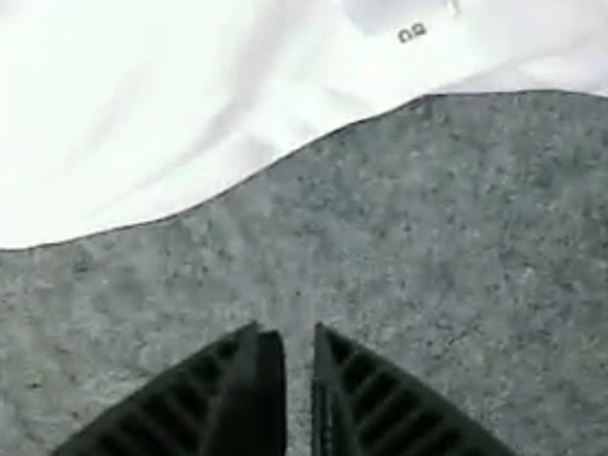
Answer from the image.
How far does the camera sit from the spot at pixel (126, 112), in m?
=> Roughly 0.152 m.
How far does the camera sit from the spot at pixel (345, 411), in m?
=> Roughly 0.114 m.
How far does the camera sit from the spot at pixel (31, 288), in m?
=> Roughly 0.217 m.
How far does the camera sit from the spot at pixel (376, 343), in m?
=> Roughly 0.215 m.
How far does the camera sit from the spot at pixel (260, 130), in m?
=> Roughly 0.155 m.
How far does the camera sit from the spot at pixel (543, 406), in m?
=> Roughly 0.220 m.
